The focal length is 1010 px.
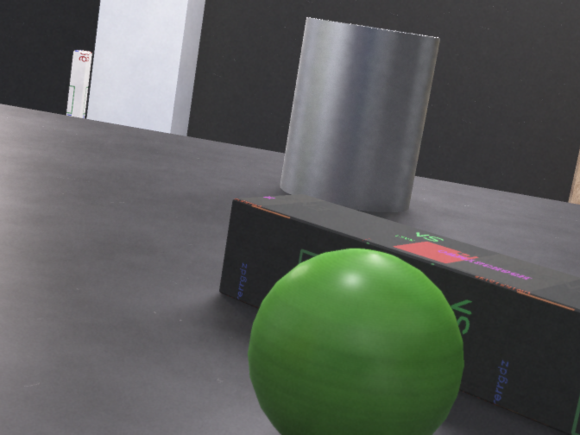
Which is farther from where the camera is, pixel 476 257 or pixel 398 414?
pixel 476 257

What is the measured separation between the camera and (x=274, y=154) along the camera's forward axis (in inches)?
32.29

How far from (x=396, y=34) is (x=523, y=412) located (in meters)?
0.34

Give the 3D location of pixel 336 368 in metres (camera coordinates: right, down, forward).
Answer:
(0.011, 0.036, 0.243)

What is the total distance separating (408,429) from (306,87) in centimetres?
41.3

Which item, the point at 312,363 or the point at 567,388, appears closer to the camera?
the point at 312,363

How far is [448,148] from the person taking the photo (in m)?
2.88

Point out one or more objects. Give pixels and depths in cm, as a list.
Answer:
- ball (356, 349): 24.2 cm
- mug (358, 115): 62.2 cm

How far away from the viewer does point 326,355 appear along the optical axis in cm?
24.3

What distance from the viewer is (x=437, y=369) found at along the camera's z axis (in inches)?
9.81

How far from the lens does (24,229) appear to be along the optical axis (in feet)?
1.50

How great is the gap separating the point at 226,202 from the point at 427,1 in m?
2.37

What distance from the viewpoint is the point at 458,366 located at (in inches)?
10.16

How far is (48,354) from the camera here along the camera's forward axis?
0.31 metres

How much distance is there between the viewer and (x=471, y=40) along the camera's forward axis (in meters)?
2.82

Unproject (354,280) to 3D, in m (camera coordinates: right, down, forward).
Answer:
(0.016, 0.015, 0.251)

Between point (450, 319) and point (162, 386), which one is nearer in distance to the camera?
point (450, 319)

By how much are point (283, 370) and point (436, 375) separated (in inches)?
1.47
